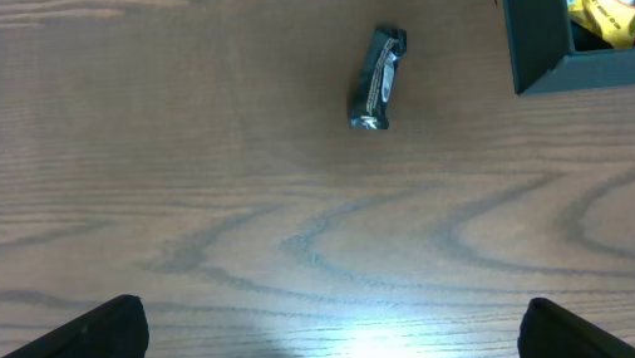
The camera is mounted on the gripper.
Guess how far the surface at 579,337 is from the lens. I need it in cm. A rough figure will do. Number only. 7
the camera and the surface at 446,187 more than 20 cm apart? Yes
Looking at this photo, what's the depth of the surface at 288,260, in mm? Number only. 321
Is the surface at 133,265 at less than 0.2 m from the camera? No
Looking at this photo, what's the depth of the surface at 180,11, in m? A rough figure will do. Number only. 0.35
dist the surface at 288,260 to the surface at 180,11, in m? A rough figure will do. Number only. 0.23
